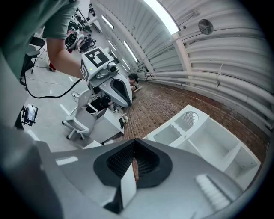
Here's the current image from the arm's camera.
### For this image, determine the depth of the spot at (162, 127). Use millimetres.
743 mm

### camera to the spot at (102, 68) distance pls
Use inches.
5.8 in

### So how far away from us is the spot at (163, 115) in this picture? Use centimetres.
127.8 cm

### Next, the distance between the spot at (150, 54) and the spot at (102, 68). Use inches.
118.1 in

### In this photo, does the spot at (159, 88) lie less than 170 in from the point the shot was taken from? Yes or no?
yes

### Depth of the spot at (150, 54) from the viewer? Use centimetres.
219.9 cm

